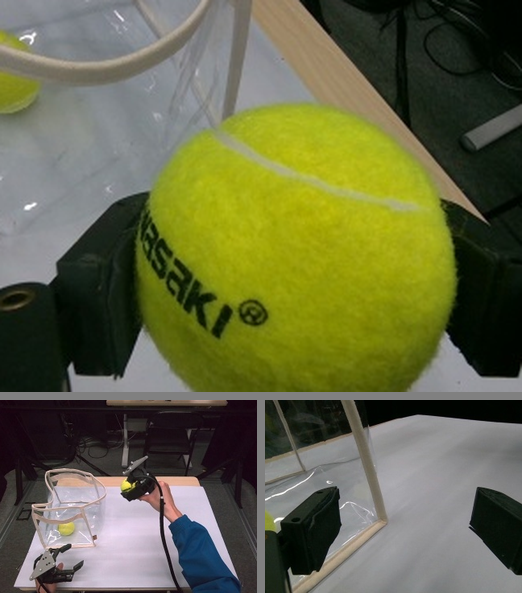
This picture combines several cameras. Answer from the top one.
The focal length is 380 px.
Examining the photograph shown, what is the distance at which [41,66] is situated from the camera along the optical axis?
0.118 m

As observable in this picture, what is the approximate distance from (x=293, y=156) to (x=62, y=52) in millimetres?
391

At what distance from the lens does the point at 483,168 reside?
4.230ft

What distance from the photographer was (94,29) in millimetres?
393

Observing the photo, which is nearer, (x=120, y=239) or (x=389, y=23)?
(x=120, y=239)

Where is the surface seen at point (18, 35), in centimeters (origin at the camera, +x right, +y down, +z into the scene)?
(-24.0, -15.8, 36.9)

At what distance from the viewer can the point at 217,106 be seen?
1.254ft

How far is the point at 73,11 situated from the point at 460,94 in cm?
139.7

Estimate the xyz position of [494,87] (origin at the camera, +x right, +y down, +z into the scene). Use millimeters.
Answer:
(889, -413, 1477)

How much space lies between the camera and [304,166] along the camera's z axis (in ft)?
0.217

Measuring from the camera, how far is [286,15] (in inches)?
19.27

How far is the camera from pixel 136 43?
1.301 ft

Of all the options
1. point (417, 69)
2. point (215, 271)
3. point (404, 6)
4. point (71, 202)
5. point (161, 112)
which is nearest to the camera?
point (215, 271)

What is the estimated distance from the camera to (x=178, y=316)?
0.067m

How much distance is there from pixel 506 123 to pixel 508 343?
1549 mm

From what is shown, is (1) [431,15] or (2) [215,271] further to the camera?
(1) [431,15]

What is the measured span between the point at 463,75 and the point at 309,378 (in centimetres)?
167.3

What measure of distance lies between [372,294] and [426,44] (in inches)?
66.18

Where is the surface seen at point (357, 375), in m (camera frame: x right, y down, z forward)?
(0.015, 0.028, 0.060)

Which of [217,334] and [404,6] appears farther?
[404,6]

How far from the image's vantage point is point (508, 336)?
0.241ft

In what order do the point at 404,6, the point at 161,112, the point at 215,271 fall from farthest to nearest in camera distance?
the point at 404,6 > the point at 161,112 > the point at 215,271
